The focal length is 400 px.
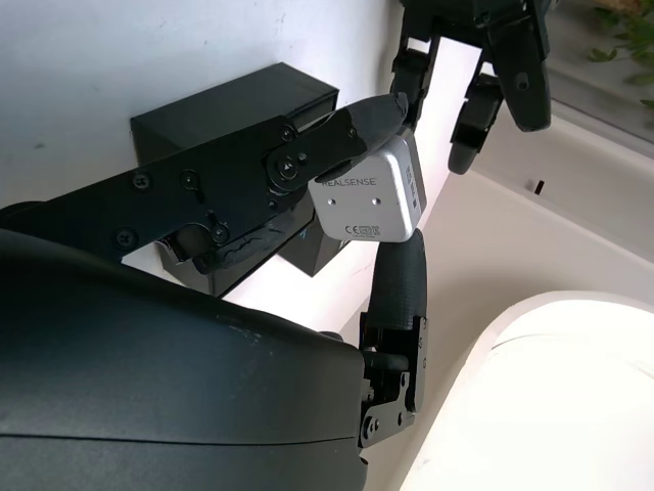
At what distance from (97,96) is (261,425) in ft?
0.41

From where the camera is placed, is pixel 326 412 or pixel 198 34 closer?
pixel 326 412

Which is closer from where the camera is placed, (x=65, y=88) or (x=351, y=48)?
(x=65, y=88)

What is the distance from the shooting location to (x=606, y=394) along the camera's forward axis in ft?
2.63

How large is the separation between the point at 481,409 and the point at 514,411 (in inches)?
2.50

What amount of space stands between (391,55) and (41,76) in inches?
9.93

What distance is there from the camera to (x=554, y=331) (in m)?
0.88

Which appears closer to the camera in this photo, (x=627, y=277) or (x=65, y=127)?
(x=65, y=127)

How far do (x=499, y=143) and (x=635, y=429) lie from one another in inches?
42.97

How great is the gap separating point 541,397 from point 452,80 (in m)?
0.65

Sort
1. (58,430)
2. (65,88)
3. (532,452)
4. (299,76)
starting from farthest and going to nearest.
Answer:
(532,452), (299,76), (65,88), (58,430)

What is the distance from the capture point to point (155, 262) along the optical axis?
19.1 cm

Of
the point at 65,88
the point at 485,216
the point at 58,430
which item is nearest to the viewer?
the point at 58,430

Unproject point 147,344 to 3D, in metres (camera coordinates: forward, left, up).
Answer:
(0.057, 0.027, -0.014)

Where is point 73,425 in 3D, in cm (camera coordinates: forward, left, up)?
(5.0, 3.3, -2.2)

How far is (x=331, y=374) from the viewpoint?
88 millimetres

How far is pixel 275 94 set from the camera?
184 mm

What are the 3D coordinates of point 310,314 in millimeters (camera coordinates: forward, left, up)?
(527, 33, -89)

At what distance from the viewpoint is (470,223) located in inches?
41.06

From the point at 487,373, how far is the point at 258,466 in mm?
850

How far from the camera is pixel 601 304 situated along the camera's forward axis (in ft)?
2.62

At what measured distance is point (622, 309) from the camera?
790mm

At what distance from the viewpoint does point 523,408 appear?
2.563 ft
